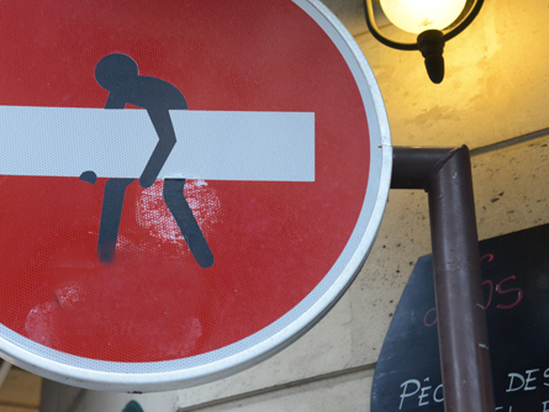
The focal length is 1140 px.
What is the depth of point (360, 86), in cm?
150.6
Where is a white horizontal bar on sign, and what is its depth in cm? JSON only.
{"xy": [138, 142], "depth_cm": 147.2}
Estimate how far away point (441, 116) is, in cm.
202.4
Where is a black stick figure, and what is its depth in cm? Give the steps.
Location: (159, 115)
Edge pixels: (127, 56), (201, 265)
Size in the image = √((201 − 127)² + (265 − 56)²) = 222 px
True size ≈ 29.2 cm
Depth = focal length × true size ÷ size in the image = 1140 × 29.2 ÷ 222 = 149.9 cm
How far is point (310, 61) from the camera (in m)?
1.536
